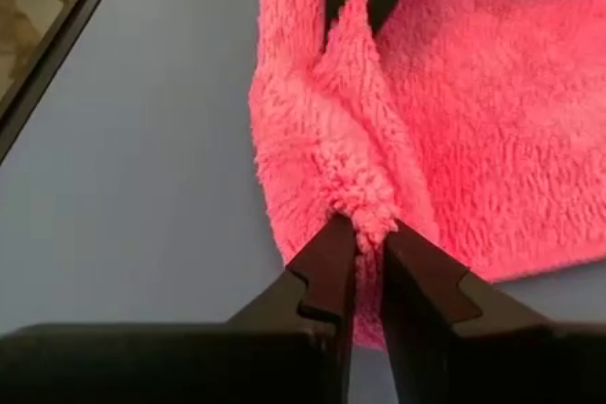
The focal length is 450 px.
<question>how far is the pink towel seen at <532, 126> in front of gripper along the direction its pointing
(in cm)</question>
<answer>Around 5.2 centimetres forward.</answer>
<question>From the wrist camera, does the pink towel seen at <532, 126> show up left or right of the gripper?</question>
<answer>Easy: right.</answer>
